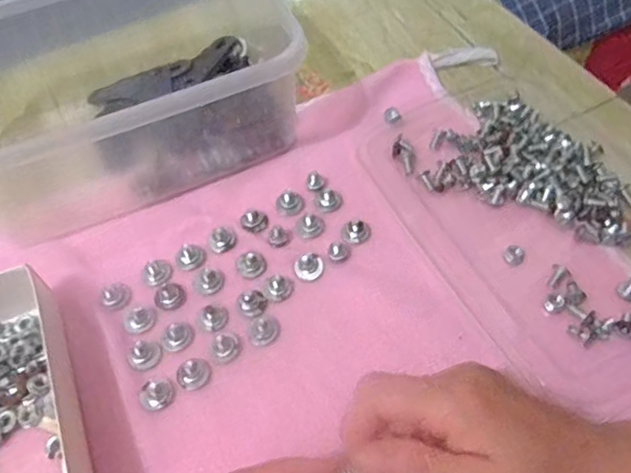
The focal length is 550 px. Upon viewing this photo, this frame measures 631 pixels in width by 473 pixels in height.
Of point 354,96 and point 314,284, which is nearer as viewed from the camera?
point 314,284

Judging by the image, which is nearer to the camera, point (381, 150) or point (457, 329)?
point (457, 329)

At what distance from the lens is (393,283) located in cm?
33.5

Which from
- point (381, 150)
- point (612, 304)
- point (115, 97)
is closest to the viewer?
point (612, 304)

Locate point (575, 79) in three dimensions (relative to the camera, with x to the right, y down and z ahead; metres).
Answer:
(0.204, -0.124, 0.432)

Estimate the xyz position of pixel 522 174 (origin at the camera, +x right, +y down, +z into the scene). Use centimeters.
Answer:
(13.7, -4.1, 36.5)

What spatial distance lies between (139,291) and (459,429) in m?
0.213

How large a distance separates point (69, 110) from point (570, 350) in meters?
0.406

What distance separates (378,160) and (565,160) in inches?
4.95

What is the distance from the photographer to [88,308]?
1.115 ft

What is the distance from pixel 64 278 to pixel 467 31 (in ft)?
1.234

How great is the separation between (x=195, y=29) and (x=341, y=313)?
308 mm

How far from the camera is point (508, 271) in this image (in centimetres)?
33.3

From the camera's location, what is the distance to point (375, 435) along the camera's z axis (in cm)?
22.8

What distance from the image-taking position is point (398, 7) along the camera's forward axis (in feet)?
1.656

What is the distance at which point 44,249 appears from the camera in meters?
0.366

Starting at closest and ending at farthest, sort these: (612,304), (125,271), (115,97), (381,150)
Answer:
(612,304)
(125,271)
(381,150)
(115,97)

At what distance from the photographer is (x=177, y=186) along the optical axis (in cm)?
38.9

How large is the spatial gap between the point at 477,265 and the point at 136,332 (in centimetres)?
21.0

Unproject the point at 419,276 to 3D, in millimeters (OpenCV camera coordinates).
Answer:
(63, 24, 335)

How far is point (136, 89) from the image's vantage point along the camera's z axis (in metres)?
0.440

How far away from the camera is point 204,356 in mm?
319
